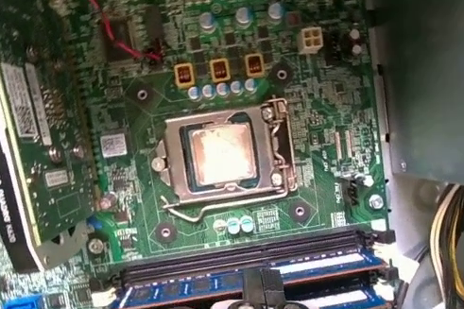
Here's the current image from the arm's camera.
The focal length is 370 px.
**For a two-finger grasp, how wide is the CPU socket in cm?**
5.1

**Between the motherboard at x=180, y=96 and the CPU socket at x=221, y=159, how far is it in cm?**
3.9

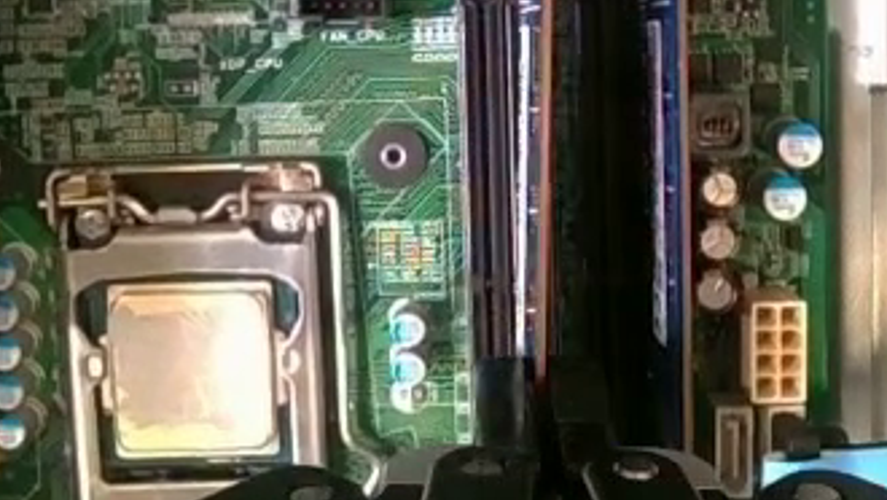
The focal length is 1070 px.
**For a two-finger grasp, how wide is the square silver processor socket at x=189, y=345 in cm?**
3.0

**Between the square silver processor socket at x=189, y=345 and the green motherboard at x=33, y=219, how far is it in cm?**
3.7

